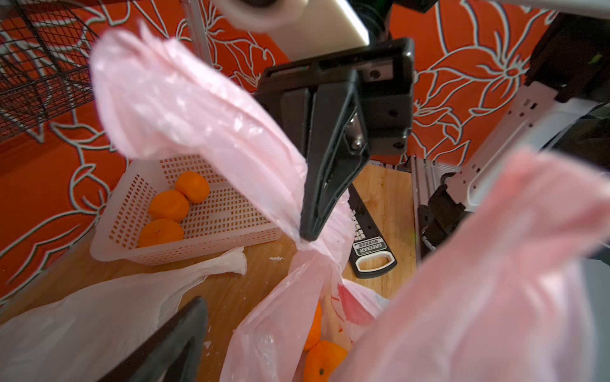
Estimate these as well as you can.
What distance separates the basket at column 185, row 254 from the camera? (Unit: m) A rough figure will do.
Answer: around 0.42 m
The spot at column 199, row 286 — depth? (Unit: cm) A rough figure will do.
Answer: around 41 cm
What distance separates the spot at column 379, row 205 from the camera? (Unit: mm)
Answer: around 571 mm
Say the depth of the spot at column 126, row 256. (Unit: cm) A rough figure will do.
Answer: around 35 cm
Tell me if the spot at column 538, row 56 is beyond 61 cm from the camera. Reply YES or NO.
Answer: NO
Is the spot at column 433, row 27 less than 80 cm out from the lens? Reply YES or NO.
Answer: YES
